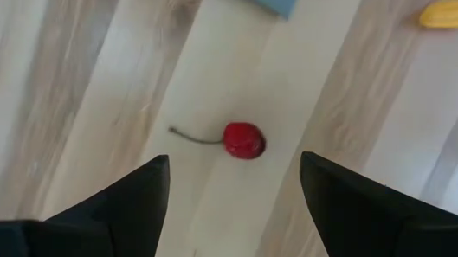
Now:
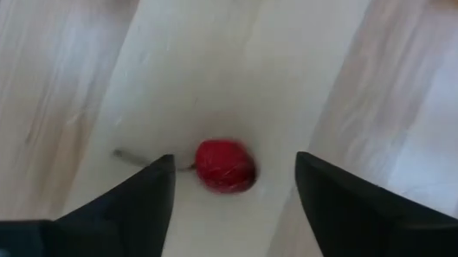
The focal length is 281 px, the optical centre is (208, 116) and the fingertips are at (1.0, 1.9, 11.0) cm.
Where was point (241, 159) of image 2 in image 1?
[254, 136]
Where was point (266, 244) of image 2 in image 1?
[272, 199]
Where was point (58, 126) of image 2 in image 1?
[134, 113]
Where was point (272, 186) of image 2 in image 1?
[277, 157]
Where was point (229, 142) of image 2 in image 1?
[246, 123]
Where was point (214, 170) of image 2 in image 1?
[235, 143]
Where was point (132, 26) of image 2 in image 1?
[185, 47]
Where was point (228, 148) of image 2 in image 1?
[246, 127]
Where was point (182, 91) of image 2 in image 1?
[215, 89]
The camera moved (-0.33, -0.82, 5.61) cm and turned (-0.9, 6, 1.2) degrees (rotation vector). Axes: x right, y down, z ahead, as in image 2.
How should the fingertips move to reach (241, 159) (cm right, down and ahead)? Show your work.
Same point in image 1: (254, 136)
Lens distortion: small
Without the rotation = (254, 136) rotated by (0.9, -6, -1.2) degrees = (225, 131)
Parallax in y = 131 - 159 = -28 px
Pixels from centre = 131 - 116 = 15 px
Depth = (focal length * move down - pixels from centre * move ahead) / parallax = (281 * (-0.82) - 15 * 5.61) / (-28) = (-230.42 - 84.15) / (-28) = -314.57 / (-28) = 11.2 cm
Right of the camera = (x - centre x) * depth / focal length = (241 - 208) * 11.2 / 281 = 1.3 cm
Down from the camera = (y - centre y) * depth / focal length = (159 - 116) * 11.2 / 281 = 1.7 cm
Offset = (right, down, depth) - fingertips = (1.3, 1.7, 11.2) - (1.0, 1.9, 11.0) = (0.3, -0.2, 0.2) cm
Is that point where the fingertips would close? yes
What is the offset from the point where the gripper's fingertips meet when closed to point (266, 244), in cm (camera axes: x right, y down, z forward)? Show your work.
Same point in image 1: (272, 199)
Lens distortion: small
Without the rotation = (272, 199) rotated by (0.9, -6, -1.2) degrees = (243, 192)
Parallax in y = 192 - 244 = -52 px
Pixels from centre = 192 - 116 = 76 px
Depth = (focal length * move down - pixels from centre * move ahead) / parallax = (281 * (-0.82) - 76 * 5.61) / (-52) = (-230.42 - 426.36) / (-52) = -656.78 / (-52) = 12.6 cm
Right of the camera = (x - centre x) * depth / focal length = (266 - 208) * 12.6 / 281 = 2.6 cm
Down from the camera = (y - centre y) * depth / focal length = (244 - 116) * 12.6 / 281 = 5.7 cm
Offset = (right, down, depth) - fingertips = (2.6, 5.7, 12.6) - (1.0, 1.9, 11.0) = (1.6, 3.8, 1.6) cm
Is that point where the fingertips would close? no
